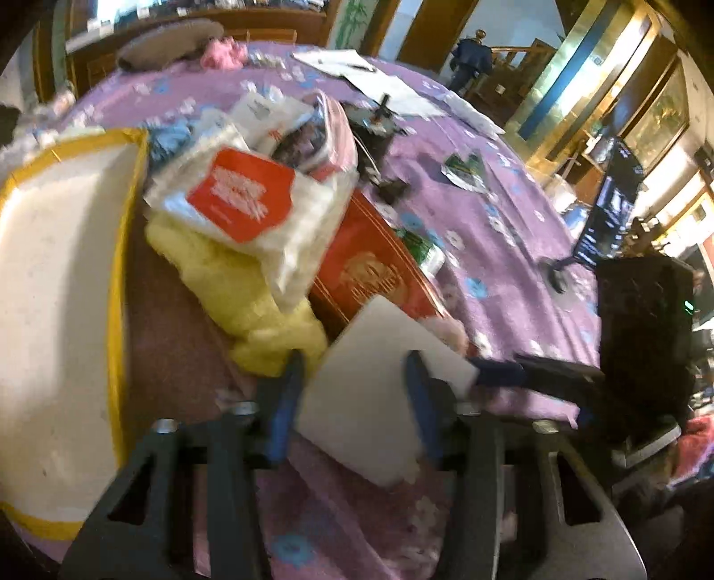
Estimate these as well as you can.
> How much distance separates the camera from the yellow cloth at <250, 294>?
12.3 cm
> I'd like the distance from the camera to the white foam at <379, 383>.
12.0 cm
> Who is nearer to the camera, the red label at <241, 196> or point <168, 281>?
The red label at <241, 196>
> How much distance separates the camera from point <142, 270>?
14.4 cm
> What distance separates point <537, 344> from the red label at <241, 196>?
26.3 cm
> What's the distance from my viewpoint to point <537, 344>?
21.3 cm
